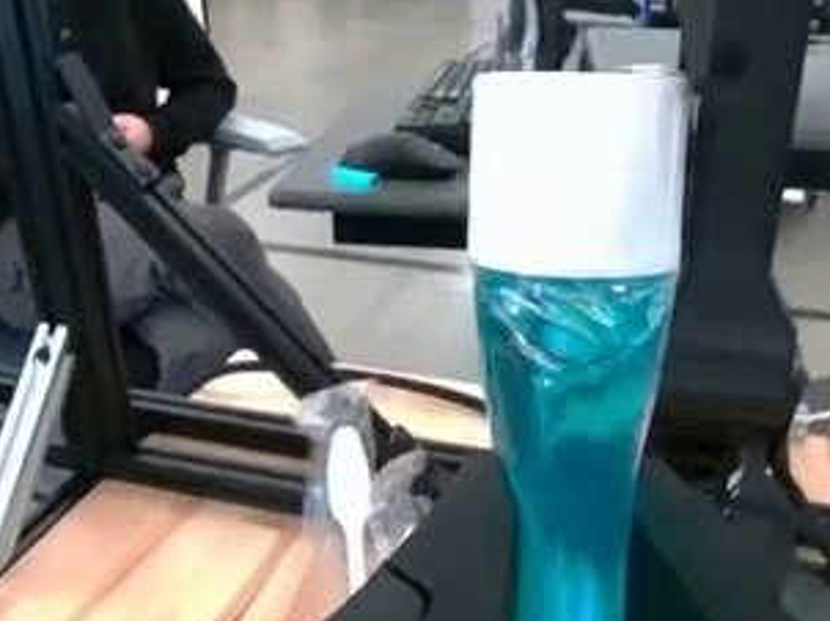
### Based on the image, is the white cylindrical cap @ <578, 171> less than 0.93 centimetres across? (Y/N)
N

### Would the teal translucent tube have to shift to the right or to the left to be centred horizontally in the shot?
left

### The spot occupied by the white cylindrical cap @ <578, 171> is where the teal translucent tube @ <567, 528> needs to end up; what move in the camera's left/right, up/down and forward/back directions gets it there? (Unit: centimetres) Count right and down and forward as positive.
[+0, -4, -1]

